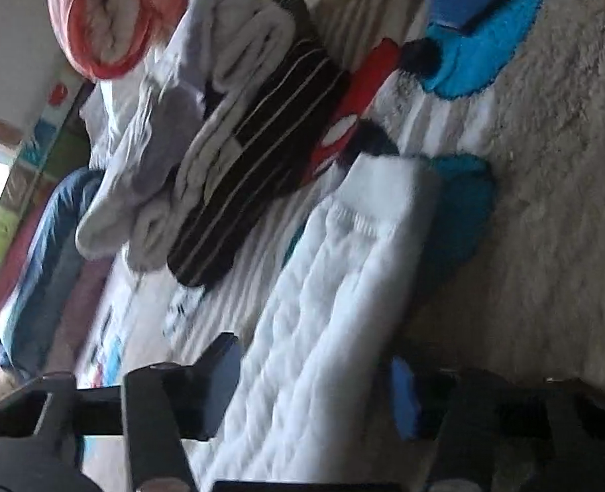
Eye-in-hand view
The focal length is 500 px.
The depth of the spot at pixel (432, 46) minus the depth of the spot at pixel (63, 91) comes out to -1.248 metres.
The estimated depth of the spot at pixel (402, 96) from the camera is 0.190 metres.
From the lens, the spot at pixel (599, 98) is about 0.101 metres away.
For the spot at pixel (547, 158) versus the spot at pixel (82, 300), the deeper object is the spot at pixel (82, 300).
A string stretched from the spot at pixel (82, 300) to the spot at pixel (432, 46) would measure 1.058 metres.
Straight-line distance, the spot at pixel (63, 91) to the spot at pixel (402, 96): 1.550 metres.
